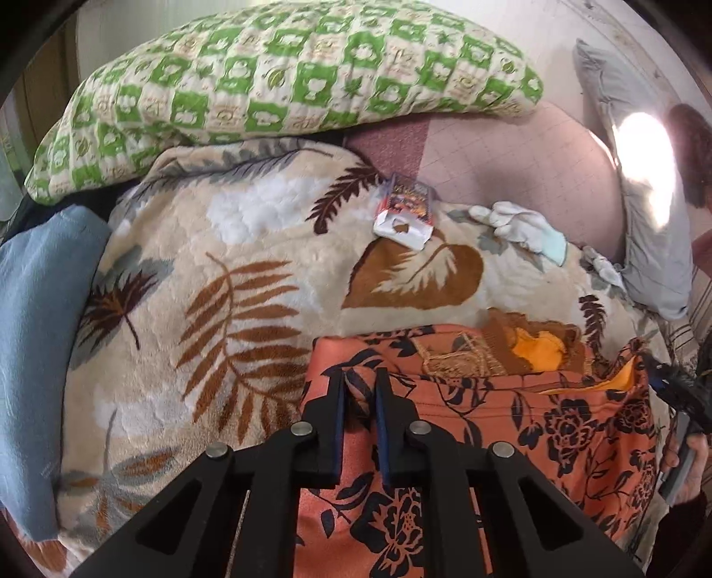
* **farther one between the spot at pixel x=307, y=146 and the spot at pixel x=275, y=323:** spot at pixel x=307, y=146
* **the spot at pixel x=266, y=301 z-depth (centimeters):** 21
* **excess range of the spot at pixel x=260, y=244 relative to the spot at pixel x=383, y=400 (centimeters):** 14
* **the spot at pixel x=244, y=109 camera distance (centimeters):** 19
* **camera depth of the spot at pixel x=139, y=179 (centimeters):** 22
